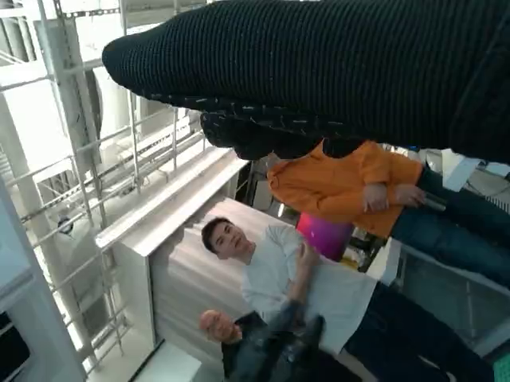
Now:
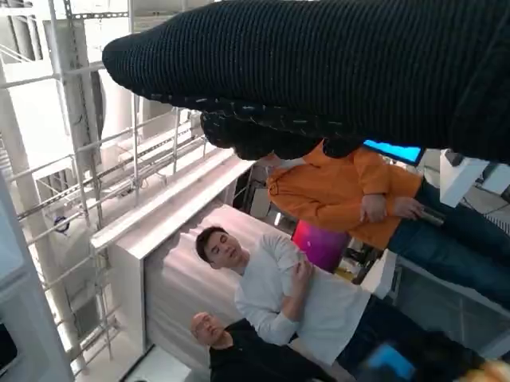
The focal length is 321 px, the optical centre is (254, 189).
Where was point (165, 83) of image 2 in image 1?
on the gripper
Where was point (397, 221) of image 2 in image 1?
[399, 209]
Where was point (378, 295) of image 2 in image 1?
[385, 282]
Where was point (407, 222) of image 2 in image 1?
[409, 209]
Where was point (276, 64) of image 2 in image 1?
moved
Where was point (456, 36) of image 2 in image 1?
on the gripper
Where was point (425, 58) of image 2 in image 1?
on the gripper
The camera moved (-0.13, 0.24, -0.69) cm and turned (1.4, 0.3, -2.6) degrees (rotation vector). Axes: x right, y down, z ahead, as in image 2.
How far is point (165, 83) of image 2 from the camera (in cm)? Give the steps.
Match in image 1: it moves with the camera, so can't triangulate
Depth: about 8.4 cm
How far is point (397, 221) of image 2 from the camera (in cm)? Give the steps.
Match in image 1: (399, 209)
Lens distortion: small
With the camera's turn undone = (399, 209) rotated by (-1.4, -0.3, 2.6) degrees = (396, 223)
Disparity in y = 223 - 221 = 2 px, too small to triangulate
Depth: about 115.1 cm
